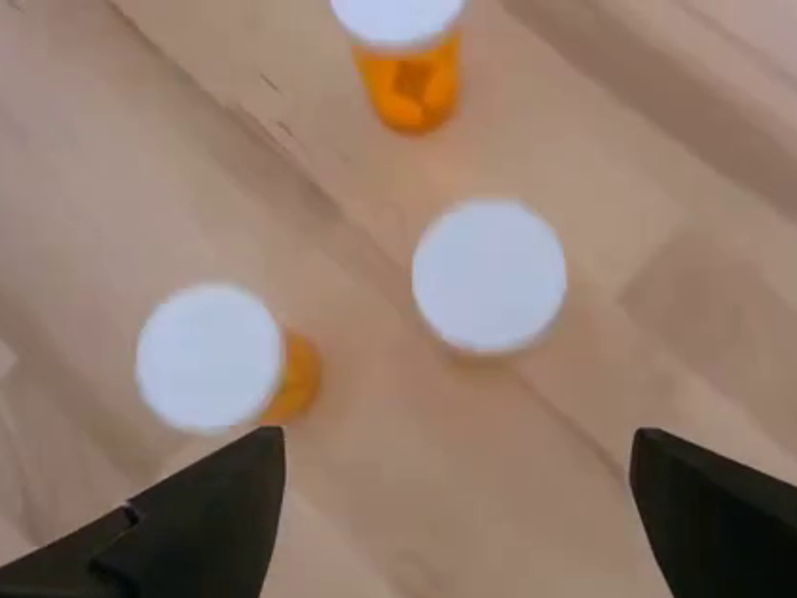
Between the white-capped orange bottle at (401, 29) and the white cap at (490, 268), the end-of-arm tool is nearest to the white cap.
